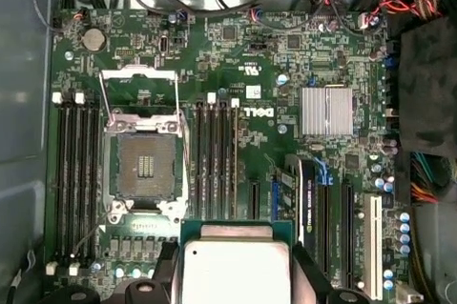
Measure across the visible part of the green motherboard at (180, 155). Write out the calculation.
Actual span ≈ 30.8 cm
Edges: (49, 151), (393, 162)
Span in pixels = sqrt((393 - 49)^2 + (162 - 151)^2) = 344 px
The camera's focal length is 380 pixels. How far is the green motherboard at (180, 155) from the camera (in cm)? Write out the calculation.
Depth = focal length * actual span / span in pixels = 380 * 30.8 / 344 = 34.0 cm
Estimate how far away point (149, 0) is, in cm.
36.0
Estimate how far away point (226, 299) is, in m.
0.141
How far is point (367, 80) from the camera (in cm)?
33.8
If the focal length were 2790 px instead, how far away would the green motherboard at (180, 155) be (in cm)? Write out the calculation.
Depth = focal length * actual span / span in pixels = 2790 * 30.8 / 344 = 249.8 cm
